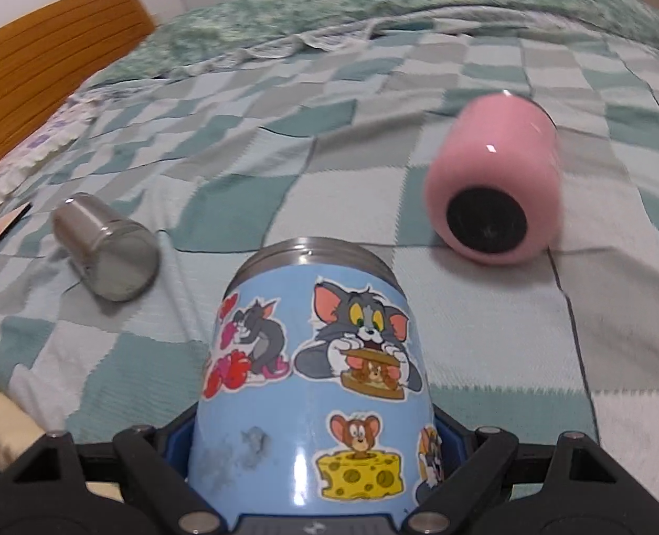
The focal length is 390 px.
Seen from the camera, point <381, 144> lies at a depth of 374 millimeters.
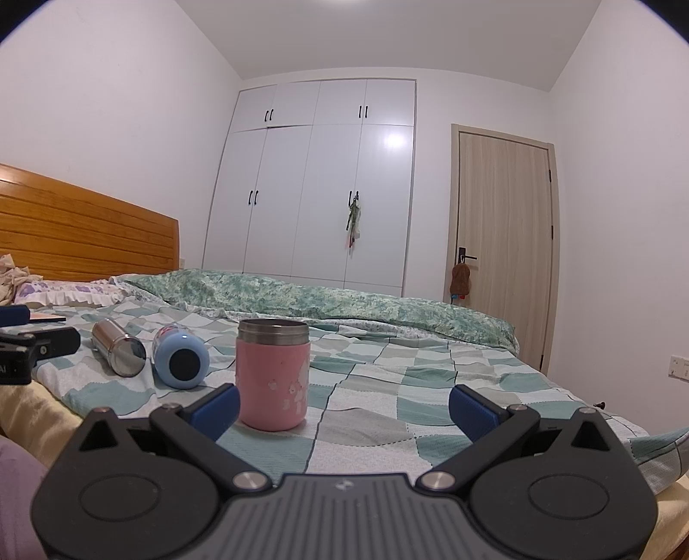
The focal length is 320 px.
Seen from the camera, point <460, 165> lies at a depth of 2280 millimeters.
